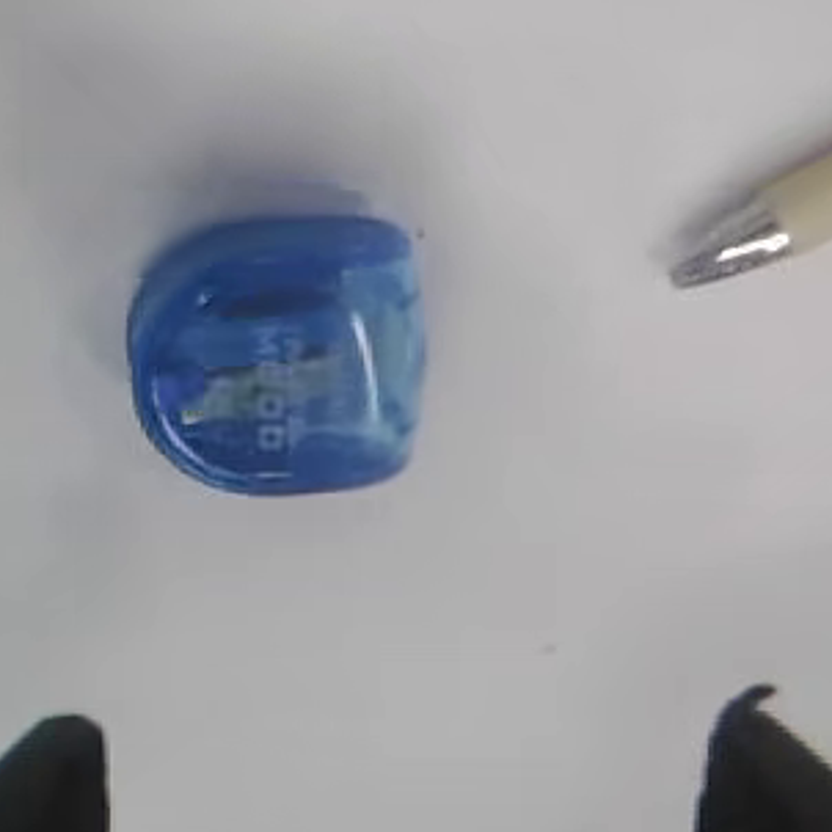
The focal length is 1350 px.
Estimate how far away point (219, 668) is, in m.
0.21
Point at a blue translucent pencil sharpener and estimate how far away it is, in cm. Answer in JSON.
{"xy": [274, 326], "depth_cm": 17.2}
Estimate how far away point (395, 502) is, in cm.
21.0
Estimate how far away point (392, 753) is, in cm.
23.1
